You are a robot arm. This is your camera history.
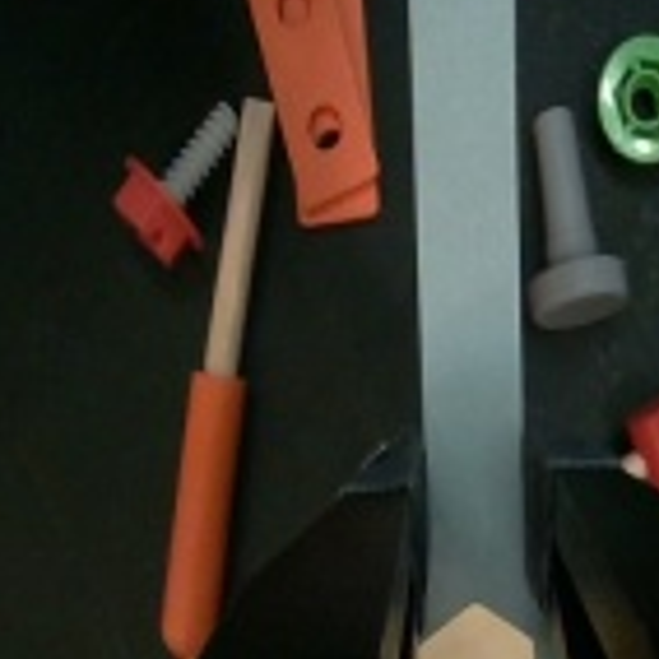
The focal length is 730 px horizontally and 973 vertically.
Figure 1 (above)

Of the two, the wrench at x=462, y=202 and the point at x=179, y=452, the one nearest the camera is the wrench at x=462, y=202.
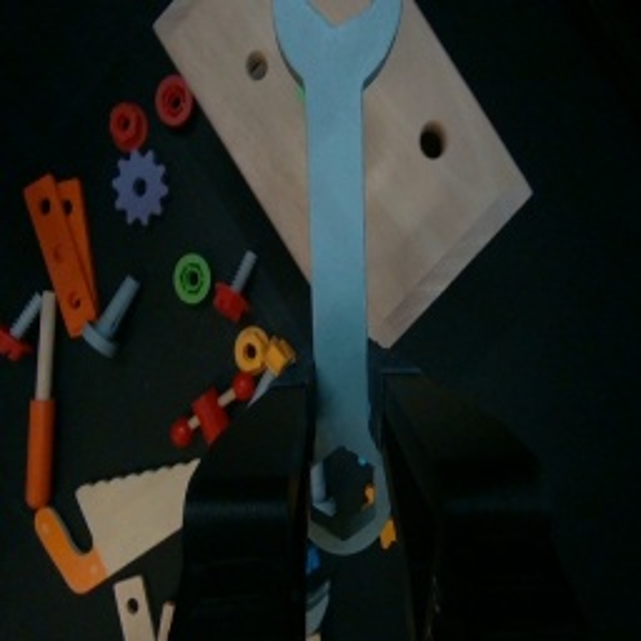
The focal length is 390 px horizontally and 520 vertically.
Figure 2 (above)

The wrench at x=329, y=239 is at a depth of 5.0 in.
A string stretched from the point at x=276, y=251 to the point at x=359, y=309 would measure 9.3 in.
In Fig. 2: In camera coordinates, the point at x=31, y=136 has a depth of 14.6 in.
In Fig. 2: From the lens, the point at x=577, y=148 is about 13.6 in away.
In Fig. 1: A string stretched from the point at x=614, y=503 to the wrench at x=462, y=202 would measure 1.8 in.
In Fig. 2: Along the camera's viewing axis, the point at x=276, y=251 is 14.0 in out.
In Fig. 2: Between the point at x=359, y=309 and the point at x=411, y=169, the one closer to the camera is the point at x=359, y=309.
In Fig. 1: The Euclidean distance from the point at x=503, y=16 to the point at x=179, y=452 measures 7.8 in.
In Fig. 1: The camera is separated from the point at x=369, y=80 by 10.5 in.
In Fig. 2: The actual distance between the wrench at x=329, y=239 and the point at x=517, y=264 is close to 11.0 in.
